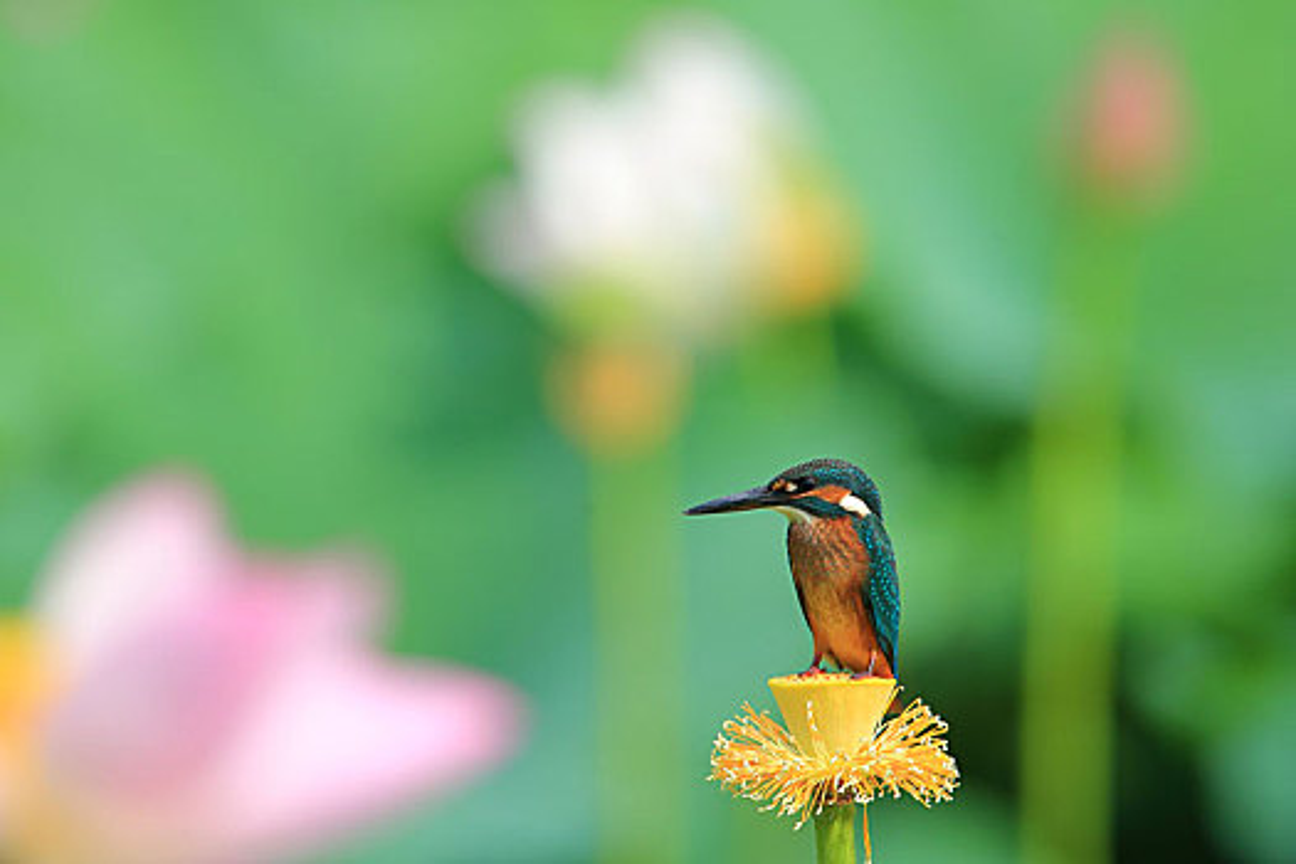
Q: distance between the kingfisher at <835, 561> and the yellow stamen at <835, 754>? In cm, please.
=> roughly 12.9 centimetres
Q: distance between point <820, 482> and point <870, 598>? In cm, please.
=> roughly 6.0 centimetres
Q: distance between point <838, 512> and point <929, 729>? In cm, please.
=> roughly 12.4 centimetres
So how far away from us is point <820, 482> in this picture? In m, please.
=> 1.244 metres or so.
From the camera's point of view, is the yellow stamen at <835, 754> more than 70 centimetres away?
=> Yes
